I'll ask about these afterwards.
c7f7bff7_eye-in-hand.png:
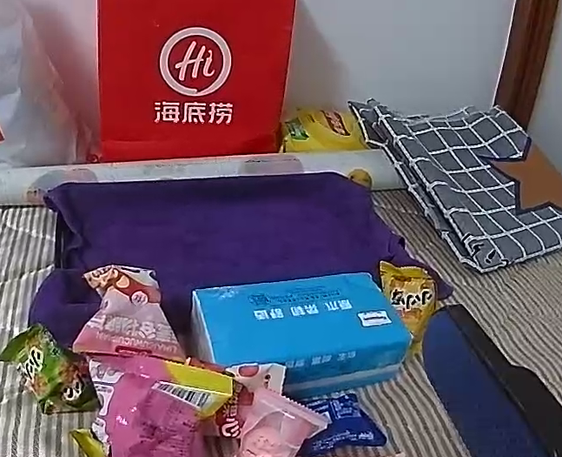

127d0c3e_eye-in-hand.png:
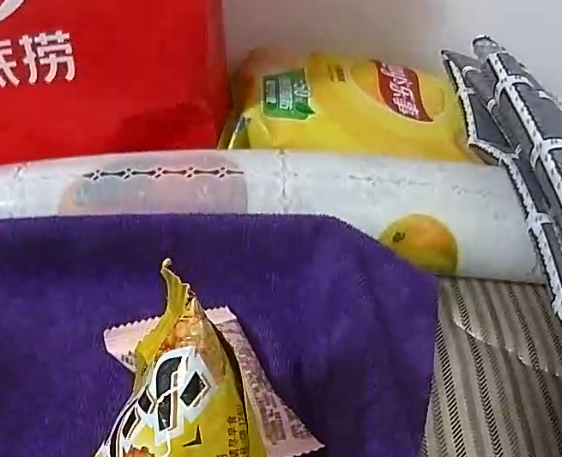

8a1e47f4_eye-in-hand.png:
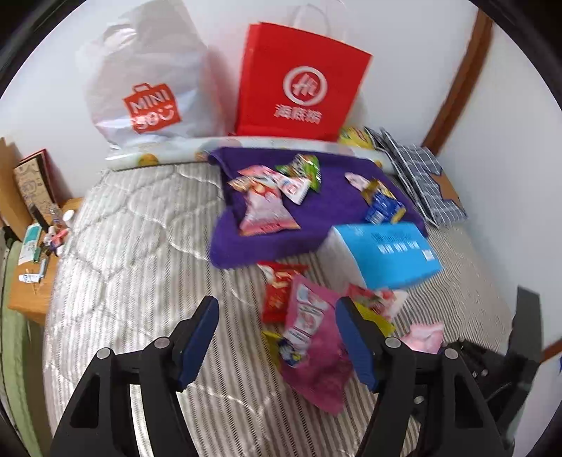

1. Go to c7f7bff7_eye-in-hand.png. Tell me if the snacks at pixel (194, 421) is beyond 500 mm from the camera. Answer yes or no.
No
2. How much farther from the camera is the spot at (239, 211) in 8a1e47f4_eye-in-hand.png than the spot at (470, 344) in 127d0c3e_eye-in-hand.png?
39 mm
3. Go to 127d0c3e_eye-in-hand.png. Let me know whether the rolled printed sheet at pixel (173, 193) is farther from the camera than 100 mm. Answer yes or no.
Yes
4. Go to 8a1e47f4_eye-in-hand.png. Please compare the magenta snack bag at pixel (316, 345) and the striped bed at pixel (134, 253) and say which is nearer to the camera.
The magenta snack bag
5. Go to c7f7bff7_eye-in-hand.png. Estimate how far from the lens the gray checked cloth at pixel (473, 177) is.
697 mm
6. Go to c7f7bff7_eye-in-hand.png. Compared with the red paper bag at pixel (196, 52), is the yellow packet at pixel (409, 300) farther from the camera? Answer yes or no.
No
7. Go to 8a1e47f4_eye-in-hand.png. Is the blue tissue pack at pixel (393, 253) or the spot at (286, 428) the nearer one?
The spot at (286, 428)
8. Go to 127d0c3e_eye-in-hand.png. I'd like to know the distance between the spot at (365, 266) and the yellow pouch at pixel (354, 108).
120 mm
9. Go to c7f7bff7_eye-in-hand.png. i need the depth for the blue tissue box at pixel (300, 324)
393 mm
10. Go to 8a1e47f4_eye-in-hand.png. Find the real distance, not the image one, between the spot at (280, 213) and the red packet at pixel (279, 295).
102 mm
